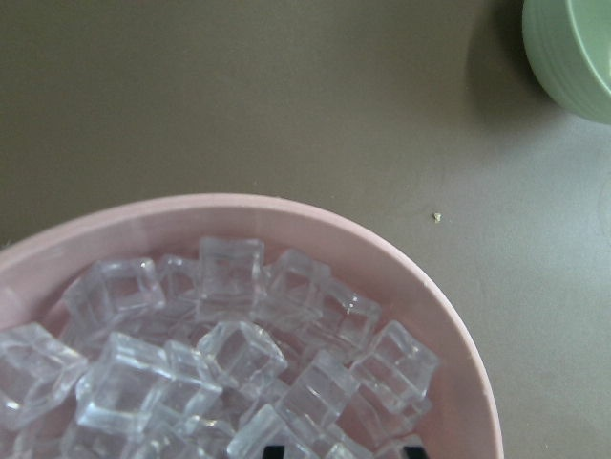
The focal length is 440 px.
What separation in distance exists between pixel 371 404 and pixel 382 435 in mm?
14

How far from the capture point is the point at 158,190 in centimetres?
21.1

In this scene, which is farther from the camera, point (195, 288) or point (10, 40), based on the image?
point (10, 40)

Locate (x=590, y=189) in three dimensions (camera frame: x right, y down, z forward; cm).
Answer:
(19.9, -2.7, 30.9)

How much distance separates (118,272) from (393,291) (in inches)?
4.40

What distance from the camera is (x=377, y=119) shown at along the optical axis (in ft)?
0.830

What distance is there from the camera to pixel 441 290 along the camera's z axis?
0.861ft

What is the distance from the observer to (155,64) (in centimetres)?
21.2

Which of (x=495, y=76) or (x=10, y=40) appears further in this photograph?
(x=495, y=76)

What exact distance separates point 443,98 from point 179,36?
15.6 centimetres

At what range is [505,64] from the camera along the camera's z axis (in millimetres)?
287

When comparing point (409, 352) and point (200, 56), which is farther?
point (200, 56)

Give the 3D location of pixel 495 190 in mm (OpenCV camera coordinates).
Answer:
(119, -24, 280)

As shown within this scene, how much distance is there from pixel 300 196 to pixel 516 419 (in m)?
0.198

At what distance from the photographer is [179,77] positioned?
8.51 inches

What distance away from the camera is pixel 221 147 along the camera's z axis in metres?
0.222

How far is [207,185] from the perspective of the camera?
0.717 feet

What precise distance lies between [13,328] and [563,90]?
29.3 cm

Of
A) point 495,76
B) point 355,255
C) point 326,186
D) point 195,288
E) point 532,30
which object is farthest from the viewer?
point 495,76

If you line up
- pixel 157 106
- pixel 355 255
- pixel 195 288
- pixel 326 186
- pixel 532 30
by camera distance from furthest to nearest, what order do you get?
pixel 532 30
pixel 326 186
pixel 157 106
pixel 355 255
pixel 195 288

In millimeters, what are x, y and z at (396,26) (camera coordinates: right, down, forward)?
(53, -119, 260)

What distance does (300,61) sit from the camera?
0.781ft

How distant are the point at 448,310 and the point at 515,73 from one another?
168 millimetres
